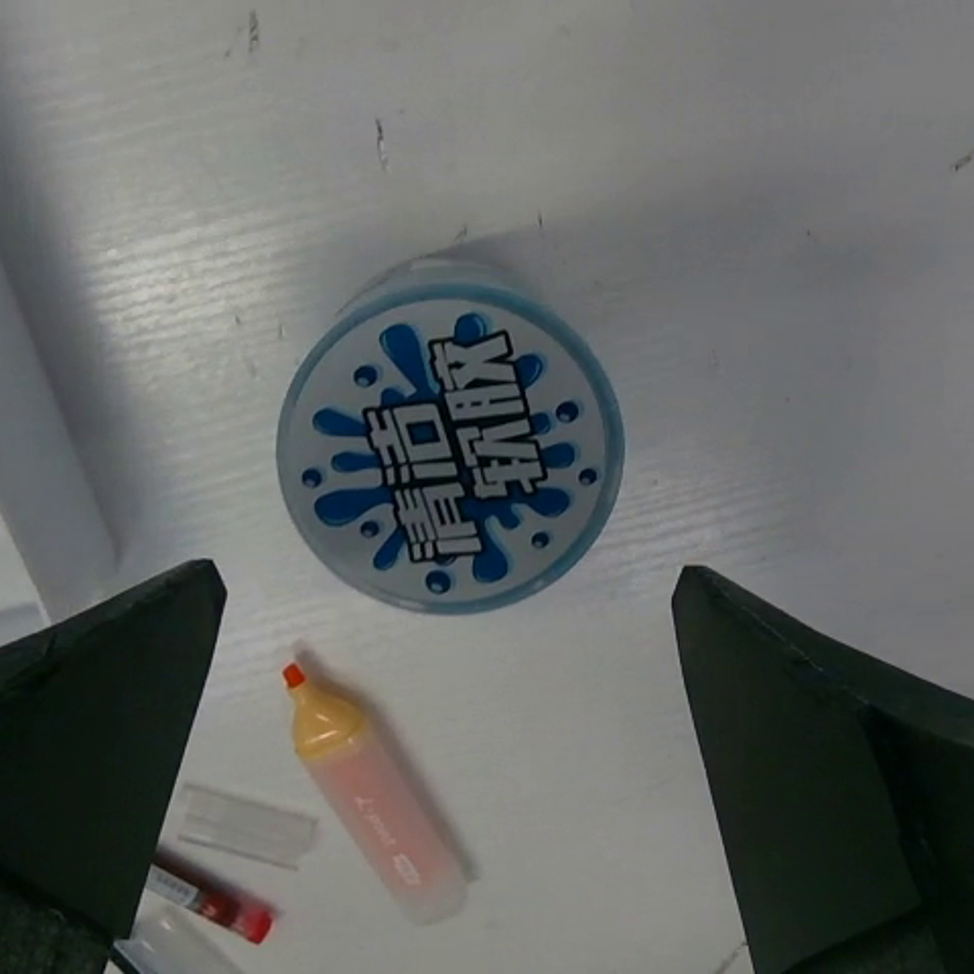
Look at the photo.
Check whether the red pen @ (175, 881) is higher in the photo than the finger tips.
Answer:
no
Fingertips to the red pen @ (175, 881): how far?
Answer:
about 17.7 centimeters
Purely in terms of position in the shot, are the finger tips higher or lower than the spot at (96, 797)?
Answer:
higher
